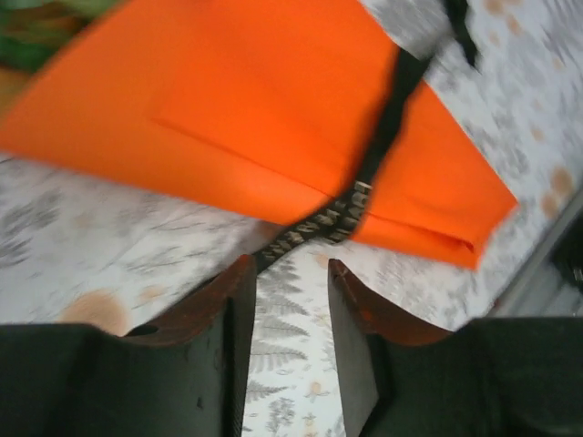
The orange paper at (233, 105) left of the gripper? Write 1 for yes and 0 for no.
1

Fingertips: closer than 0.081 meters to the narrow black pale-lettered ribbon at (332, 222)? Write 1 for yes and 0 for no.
0

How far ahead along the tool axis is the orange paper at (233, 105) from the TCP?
157 millimeters

